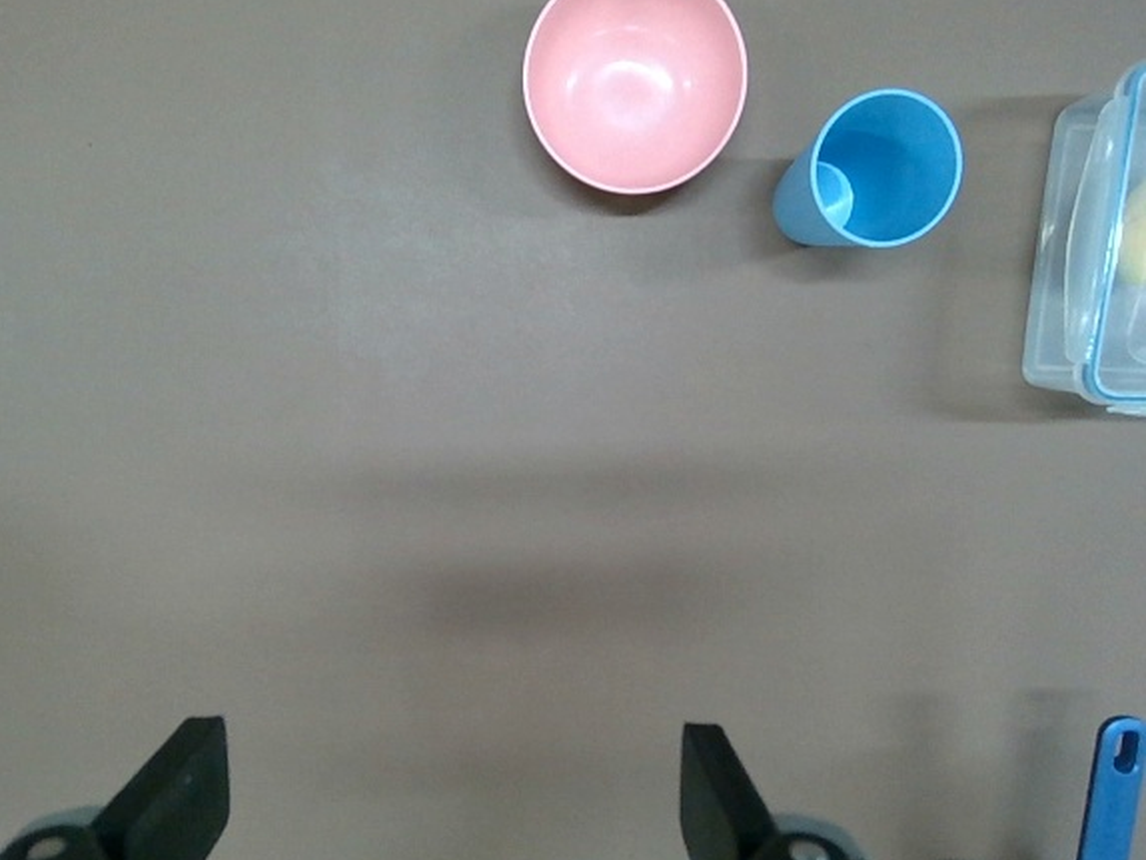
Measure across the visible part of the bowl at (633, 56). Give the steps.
Actual span ≈ 13.4 cm
Edges: (524, 84), (745, 84)
Apparent span = 745 − 524 = 221 px
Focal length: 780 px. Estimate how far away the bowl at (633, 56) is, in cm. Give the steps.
Distance = focal length × actual span ÷ apparent span = 780 × 13.4 ÷ 221 = 47.3 cm
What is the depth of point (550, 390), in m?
0.541
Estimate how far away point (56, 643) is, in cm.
57.0
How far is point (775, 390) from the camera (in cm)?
54.1
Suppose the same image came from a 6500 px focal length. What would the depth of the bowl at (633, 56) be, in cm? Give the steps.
Distance = focal length × actual span ÷ apparent span = 6500 × 13.4 ÷ 221 = 394.1 cm
